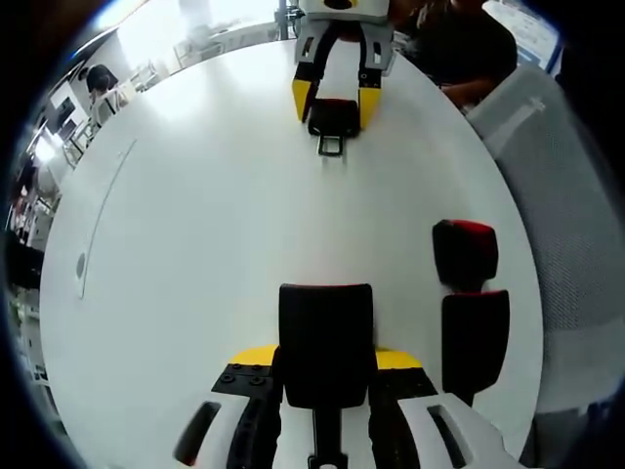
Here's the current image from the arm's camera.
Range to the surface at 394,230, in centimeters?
about 15.1 cm
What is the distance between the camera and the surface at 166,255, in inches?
about 5.8 in
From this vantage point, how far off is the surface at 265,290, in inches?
about 5.4 in
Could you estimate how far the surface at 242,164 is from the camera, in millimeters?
about 177 mm
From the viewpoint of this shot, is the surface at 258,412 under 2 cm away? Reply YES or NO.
NO
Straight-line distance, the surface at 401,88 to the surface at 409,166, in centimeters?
about 18.6 cm
